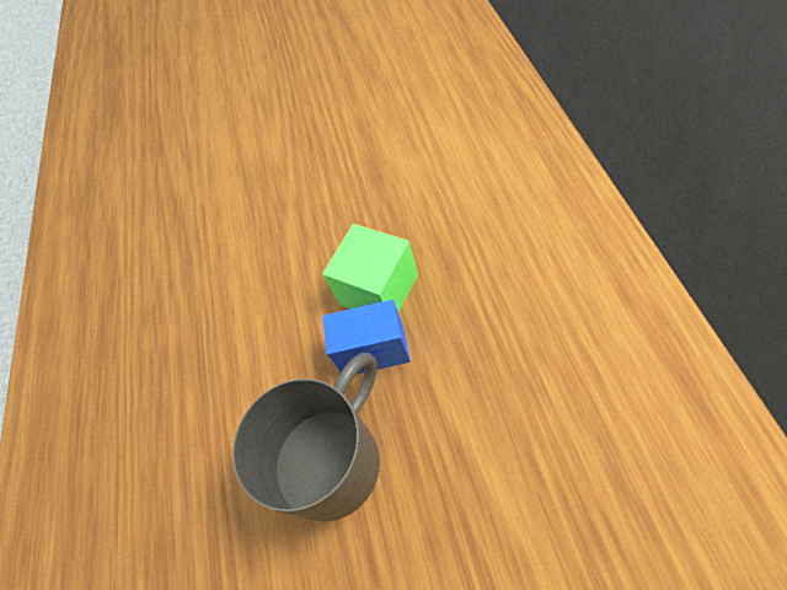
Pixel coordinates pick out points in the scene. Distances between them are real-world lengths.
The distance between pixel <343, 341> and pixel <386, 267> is 0.07 meters.
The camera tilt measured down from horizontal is 59 deg.
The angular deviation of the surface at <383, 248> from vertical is 90 deg.
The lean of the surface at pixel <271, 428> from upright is 2 deg.
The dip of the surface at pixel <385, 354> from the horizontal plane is 89 deg.
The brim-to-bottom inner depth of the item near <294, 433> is 0.07 meters.
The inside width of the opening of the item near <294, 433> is 0.09 meters.
